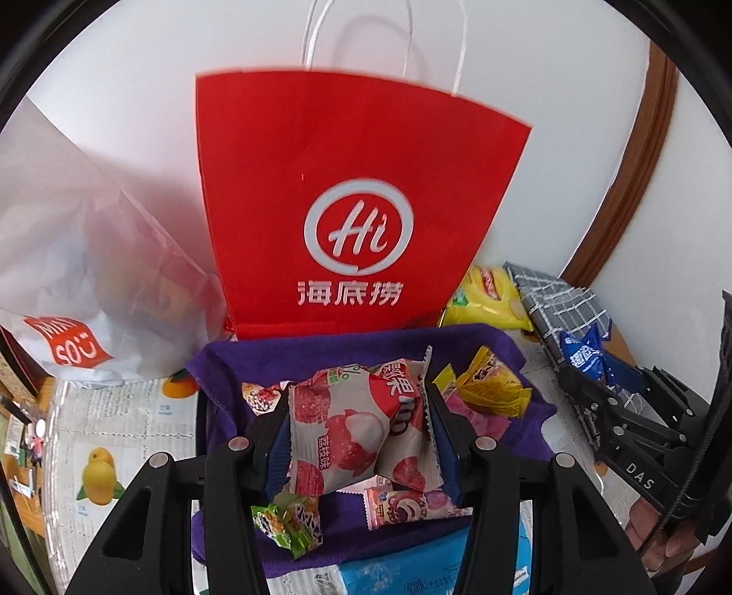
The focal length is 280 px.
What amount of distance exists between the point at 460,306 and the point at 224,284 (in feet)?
0.87

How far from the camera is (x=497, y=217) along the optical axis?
1.236 feet

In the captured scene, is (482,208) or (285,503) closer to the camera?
(285,503)

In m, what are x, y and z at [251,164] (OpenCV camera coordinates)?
(-0.068, -0.094, 0.146)

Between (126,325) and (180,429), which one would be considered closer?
(126,325)

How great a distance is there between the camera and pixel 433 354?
319mm

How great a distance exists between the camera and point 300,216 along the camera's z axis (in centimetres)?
18.5

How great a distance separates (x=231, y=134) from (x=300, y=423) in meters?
0.16

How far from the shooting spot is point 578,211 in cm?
40.9

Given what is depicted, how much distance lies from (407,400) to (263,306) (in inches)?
7.24

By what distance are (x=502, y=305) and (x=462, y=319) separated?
0.274 ft

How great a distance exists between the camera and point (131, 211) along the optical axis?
16.0 centimetres

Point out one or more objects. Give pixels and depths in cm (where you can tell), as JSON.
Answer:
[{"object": "purple cloth", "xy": [284, 362], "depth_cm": 27.5}, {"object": "white plastic bag", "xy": [87, 275]}, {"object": "fruit-print table cover", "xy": [101, 472]}, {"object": "red paper bag", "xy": [357, 202], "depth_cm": 18.5}, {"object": "pink-and-white lychee snack packet", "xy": [362, 430], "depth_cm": 9.1}, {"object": "pink bear-print wrapper", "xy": [407, 504], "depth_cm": 19.0}]

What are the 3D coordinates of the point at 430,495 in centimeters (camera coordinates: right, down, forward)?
(5.6, 14.3, 18.9)

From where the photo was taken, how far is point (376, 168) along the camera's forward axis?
0.17m

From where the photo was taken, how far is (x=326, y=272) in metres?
0.23

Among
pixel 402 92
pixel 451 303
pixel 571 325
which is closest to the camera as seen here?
pixel 402 92

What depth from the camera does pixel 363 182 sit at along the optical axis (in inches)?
6.81
